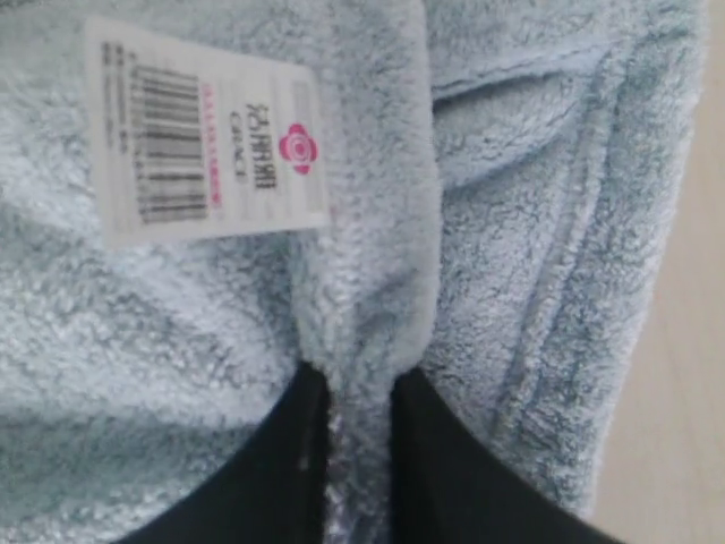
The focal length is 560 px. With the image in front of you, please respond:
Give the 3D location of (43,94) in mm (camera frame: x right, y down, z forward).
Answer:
(-63, -30, 111)

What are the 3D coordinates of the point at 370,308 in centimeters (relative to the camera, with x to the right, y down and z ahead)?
(0.2, 1.2, 11.3)

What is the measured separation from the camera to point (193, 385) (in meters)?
0.114

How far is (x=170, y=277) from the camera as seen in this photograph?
0.115 m

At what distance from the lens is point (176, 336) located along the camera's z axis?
0.378ft

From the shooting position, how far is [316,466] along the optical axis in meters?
0.086

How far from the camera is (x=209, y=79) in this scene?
0.100 m

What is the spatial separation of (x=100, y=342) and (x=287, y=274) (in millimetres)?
40

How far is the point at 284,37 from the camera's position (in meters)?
0.116

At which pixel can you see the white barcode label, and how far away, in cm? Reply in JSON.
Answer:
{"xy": [204, 136], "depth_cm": 9.8}

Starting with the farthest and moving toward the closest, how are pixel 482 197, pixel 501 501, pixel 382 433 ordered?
pixel 482 197
pixel 382 433
pixel 501 501

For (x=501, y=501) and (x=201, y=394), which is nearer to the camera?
(x=501, y=501)

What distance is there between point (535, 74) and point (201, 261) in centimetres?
8.4

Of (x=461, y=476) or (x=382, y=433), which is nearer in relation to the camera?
(x=461, y=476)

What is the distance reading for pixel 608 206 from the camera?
0.124 m

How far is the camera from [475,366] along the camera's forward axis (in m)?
0.119

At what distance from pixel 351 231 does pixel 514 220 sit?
0.123 ft

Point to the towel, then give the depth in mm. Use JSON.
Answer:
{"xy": [532, 227], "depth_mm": 124}

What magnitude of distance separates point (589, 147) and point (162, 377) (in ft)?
0.343
